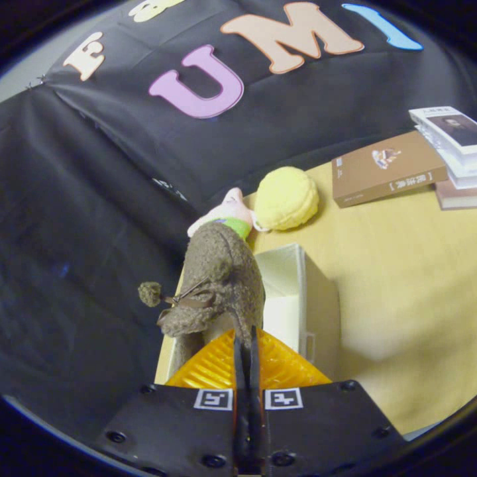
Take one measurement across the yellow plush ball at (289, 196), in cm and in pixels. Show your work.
Actual span ~ 14.6 cm
Opposite edges: (254, 206), (316, 189)
Span in pixels = sqrt((316 - 254)**2 + (206 - 189)**2) = 64 px
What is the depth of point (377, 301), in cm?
31.3
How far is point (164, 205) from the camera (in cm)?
86.2
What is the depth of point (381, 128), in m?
0.51
